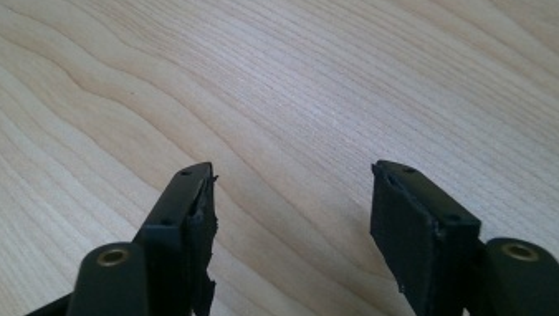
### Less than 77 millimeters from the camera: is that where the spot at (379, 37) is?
No

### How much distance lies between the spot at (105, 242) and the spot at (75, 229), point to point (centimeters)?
Approx. 1.4 centimeters

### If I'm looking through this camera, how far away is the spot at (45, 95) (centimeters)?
Approx. 15.3 centimeters

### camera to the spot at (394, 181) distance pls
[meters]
Approx. 0.085 meters

